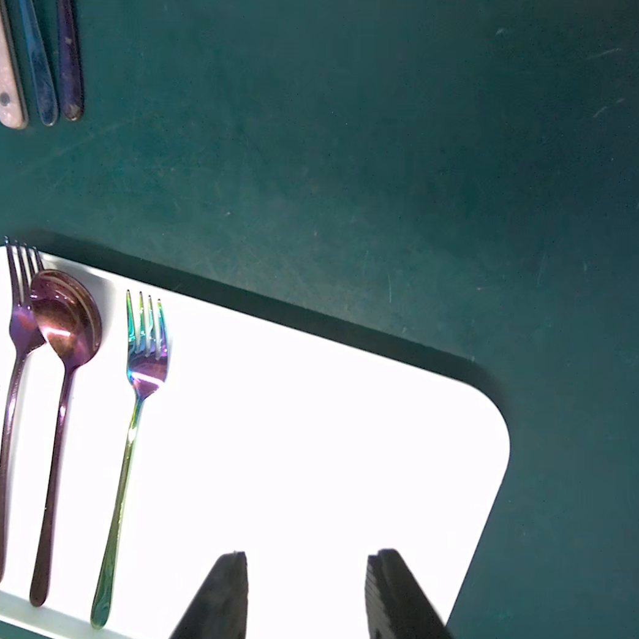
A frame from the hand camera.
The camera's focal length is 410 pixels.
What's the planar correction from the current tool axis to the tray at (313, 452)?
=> Right by 4 millimetres, then down by 64 millimetres.
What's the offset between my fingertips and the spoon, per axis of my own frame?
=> Left by 129 millimetres, then up by 12 millimetres, then forward by 143 millimetres.
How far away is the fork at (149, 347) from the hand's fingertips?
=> 170 millimetres.
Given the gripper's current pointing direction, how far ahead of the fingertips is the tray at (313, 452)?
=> 127 millimetres.
